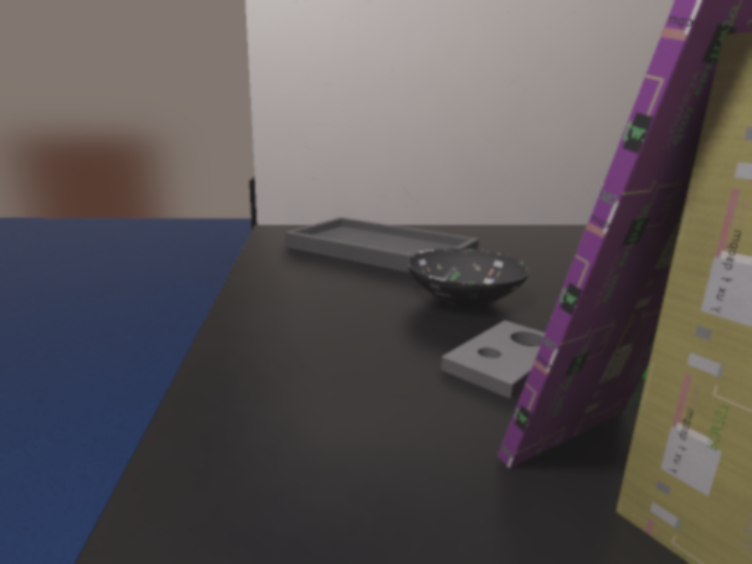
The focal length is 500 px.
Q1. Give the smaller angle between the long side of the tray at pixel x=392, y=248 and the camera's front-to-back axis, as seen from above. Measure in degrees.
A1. 58 degrees

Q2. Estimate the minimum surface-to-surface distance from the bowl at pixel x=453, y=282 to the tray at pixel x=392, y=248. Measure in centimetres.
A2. 1.4 centimeters

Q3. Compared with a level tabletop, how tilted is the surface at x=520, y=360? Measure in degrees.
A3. 0 degrees

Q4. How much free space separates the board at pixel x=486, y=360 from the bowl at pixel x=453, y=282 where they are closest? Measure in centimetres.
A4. 2.5 centimeters

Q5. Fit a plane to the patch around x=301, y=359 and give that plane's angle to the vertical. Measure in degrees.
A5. 90 degrees

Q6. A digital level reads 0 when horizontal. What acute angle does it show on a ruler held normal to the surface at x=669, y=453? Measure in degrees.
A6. 0 degrees

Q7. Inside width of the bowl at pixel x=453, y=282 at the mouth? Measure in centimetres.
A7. 9.5 centimeters

